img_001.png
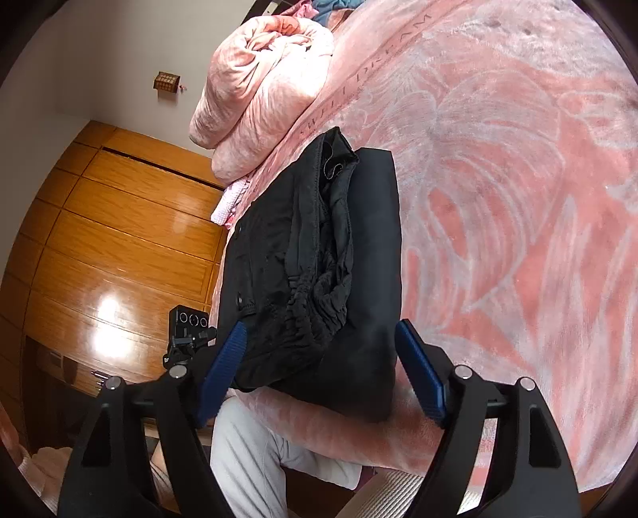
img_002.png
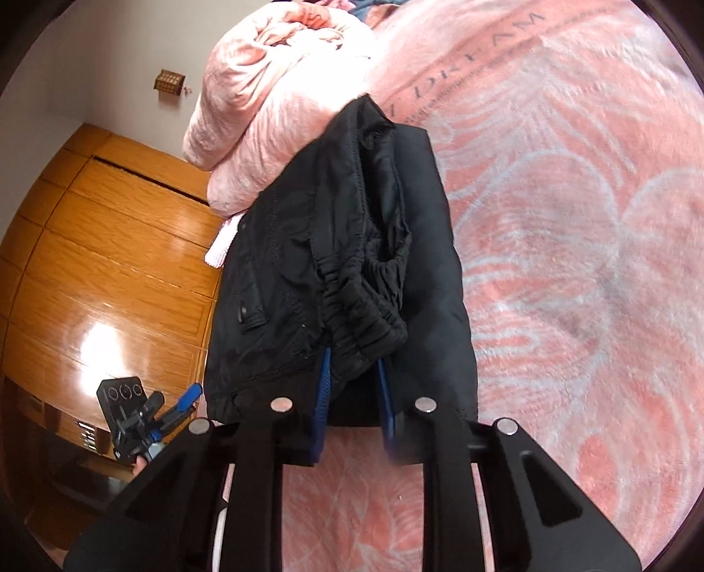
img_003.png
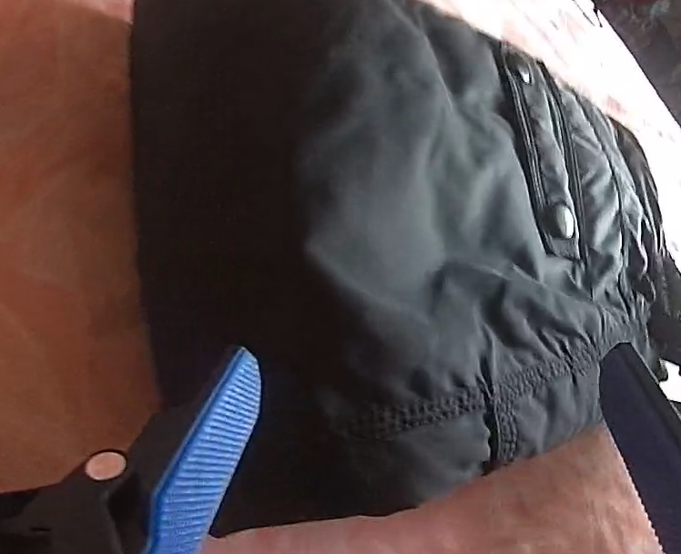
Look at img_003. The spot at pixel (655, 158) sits 680 millimetres from the camera.
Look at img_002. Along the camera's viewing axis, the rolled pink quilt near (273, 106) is 470 millimetres out.
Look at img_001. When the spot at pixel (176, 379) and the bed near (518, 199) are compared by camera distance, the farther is the bed near (518, 199).
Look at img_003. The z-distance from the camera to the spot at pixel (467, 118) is 226 millimetres.
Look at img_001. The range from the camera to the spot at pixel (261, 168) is 830 millimetres.
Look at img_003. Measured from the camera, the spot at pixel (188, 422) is 93 millimetres away.
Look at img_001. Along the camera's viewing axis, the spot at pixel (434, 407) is 64 millimetres out.
